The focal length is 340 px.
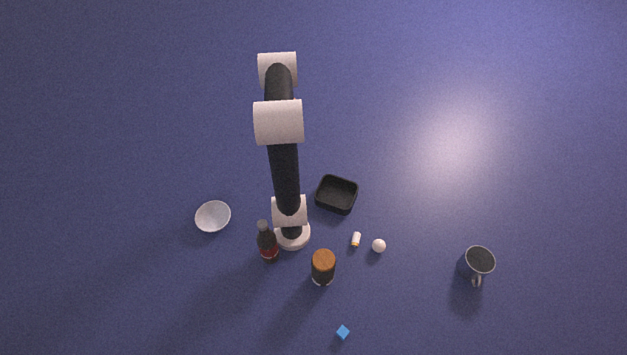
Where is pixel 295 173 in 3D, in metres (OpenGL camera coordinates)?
(-0.046, 0.010, -0.874)

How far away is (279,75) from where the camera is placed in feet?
2.825

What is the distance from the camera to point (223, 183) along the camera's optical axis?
131.8 cm

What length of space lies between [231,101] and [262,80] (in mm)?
693

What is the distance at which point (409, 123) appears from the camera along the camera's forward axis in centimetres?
149.5

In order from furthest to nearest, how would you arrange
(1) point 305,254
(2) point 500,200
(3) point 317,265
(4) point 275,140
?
(2) point 500,200 → (1) point 305,254 → (3) point 317,265 → (4) point 275,140

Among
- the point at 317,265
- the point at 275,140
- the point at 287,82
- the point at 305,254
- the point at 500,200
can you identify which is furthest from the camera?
the point at 500,200

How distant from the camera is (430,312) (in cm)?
104.7

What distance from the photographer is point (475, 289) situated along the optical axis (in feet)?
3.437

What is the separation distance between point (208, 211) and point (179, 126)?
47.3cm

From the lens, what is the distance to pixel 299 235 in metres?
1.151

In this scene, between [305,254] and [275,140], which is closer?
[275,140]

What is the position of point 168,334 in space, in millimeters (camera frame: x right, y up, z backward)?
(-427, -461, -1013)

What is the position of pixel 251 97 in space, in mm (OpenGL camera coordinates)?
(-289, 370, -1593)

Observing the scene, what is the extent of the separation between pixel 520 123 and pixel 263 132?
127.1 cm

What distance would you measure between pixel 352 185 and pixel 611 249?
893mm

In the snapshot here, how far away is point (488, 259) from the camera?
1088 millimetres

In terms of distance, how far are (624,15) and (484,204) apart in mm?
1699

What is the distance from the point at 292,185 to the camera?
900 millimetres

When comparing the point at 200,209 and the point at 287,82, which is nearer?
the point at 287,82

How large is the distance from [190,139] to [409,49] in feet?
3.905

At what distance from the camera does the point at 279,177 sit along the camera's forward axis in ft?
2.846
